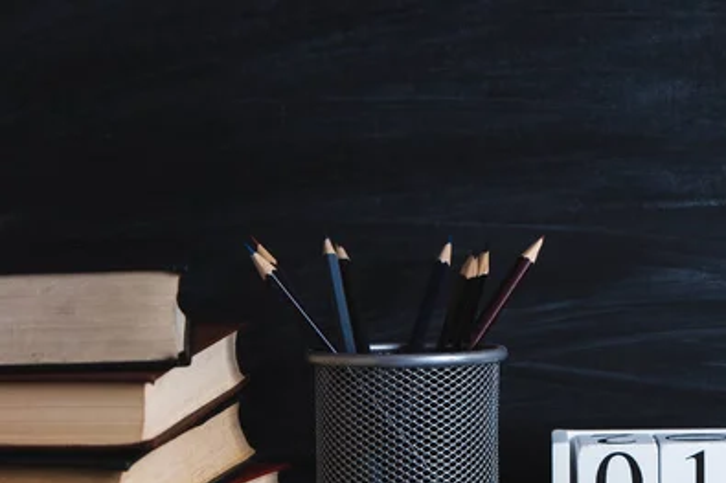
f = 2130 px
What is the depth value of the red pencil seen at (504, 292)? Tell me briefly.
Approximately 1037 millimetres.
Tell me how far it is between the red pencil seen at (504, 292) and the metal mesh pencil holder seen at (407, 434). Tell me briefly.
Just about 88 millimetres.
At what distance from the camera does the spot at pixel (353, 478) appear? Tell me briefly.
I'd say 1013 millimetres.
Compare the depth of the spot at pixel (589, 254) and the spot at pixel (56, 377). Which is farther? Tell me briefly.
The spot at pixel (589, 254), it's more distant.
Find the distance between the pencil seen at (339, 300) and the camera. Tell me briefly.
It's 1036 millimetres away.
